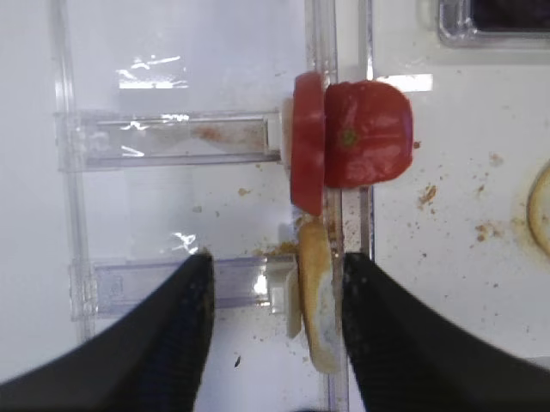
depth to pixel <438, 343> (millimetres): 72
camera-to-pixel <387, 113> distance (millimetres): 238
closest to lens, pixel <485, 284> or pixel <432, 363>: pixel <432, 363>
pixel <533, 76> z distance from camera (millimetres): 288
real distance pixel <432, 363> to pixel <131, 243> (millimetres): 256
